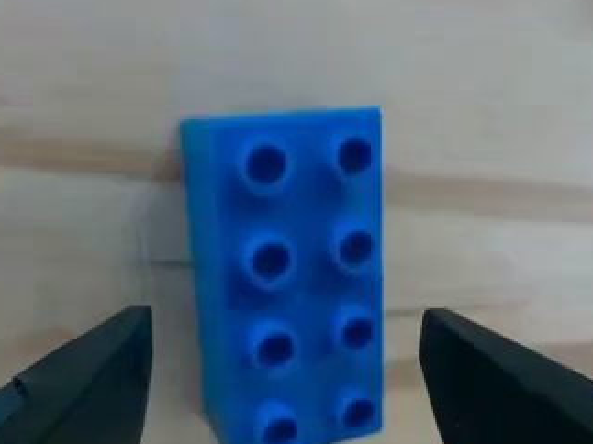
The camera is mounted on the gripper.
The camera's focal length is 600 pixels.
In the tool frame, what is the left/right and up/down move toward the blue studded plastic brick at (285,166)?
[A] left: 0.3 cm; up: 3.3 cm [B] left: 0.3 cm; down: 3.3 cm
A
How far into the scene is the blue studded plastic brick, counting from the camera?
[A] 4.9 cm [B] 9.8 cm
B
